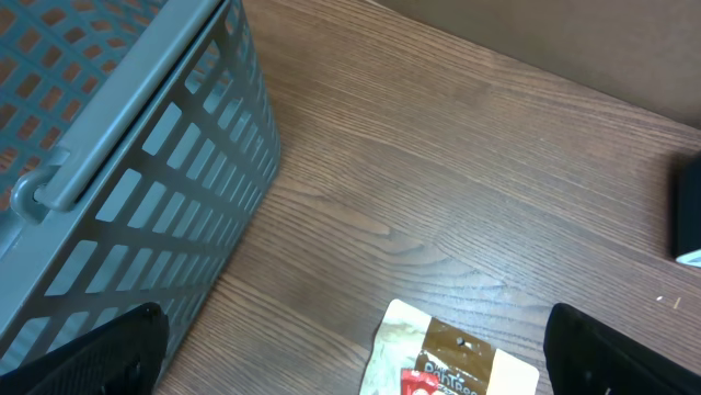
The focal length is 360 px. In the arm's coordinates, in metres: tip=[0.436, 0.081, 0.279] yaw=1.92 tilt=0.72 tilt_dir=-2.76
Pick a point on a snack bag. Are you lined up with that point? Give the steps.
Snack bag: pixel (420, 345)
Going straight down, the gripper lands at: (356, 303)
Offset right in the picture ≈ 0.063 m
Offset up in the picture ≈ -0.039 m
Picture right, in the arm's axes = (cos(yaw), sin(yaw)) = (cos(1.92), sin(1.92)) = (-0.342, 0.940)
Picture up, in the arm's axes = (-sin(yaw), cos(yaw)) = (-0.940, -0.342)
Move = offset right · picture right + offset up · picture up = 0.063 · (-0.342, 0.940) + (-0.039) · (-0.940, -0.342) = (0.015, 0.073) m
Goal = tip + move = (0.436, 0.081) + (0.015, 0.073) = (0.451, 0.154) m
Length of the move = √(0.015² + 0.073²) = 0.075 m
Lined up (within 0.02 m)? 0.075 ≥ 0.02, so no
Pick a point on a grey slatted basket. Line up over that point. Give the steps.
Grey slatted basket: pixel (137, 199)
Going straight down, the gripper lands at: (356, 303)
Offset right in the picture ≈ -0.108 m
Offset up in the picture ≈ 0.052 m
Picture right, in the arm's axes = (cos(yaw), sin(yaw)) = (cos(1.92), sin(1.92)) = (-0.342, 0.940)
Picture up, in the arm's axes = (-sin(yaw), cos(yaw)) = (-0.940, -0.342)
Move = offset right · picture right + offset up · picture up = -0.108 · (-0.342, 0.940) + 0.052 · (-0.940, -0.342) = (-0.012, -0.119) m
Goal = tip + move = (0.436, 0.081) + (-0.012, -0.119) = (0.424, -0.038) m
Length of the move = √((-0.012)² + (-0.119)²) = 0.120 m
Lined up to begin with (within 0.02 m)? 0.120 ≥ 0.02, so no
